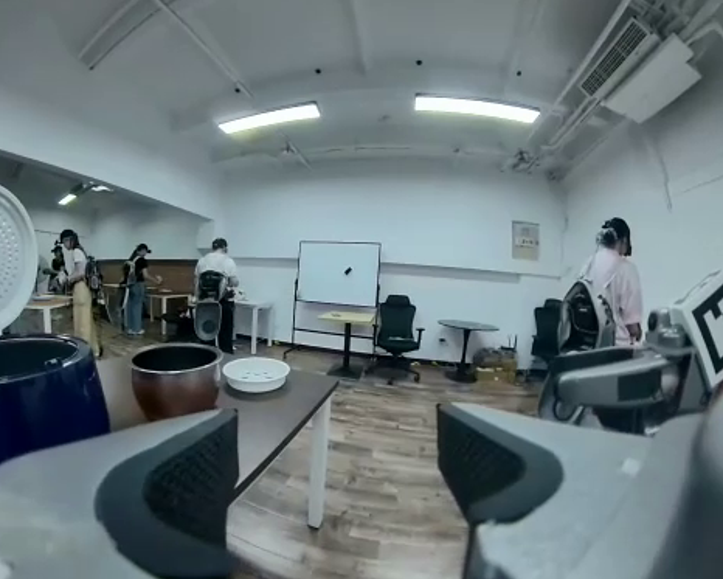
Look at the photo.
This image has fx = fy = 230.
Please tell me the depth of the ceiling lights near (x=269, y=120) as seen from the camera. I need it in centimeters. Round it. Spell it out.
two hundred three centimetres

What's the spatial distance between the ceiling lights near (x=269, y=120) and the point at (x=405, y=87) in centimeters? Round it. Spell it out.
one hundred forty-six centimetres

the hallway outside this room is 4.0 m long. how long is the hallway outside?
the hallway outside is 4.0 m long.

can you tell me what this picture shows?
a wide-angle view from a gripper of a white-walled room with a wood-look floor, where several people, some wearing backpacks, stand around near tables, with pots and a white dish on the table up close.

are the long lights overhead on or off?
switched on

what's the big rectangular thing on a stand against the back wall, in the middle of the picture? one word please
whiteboard

What's the depth of the point at (x=523, y=176) in this frame in centimeters? Round it. Spell it out.
three hundred one centimetres

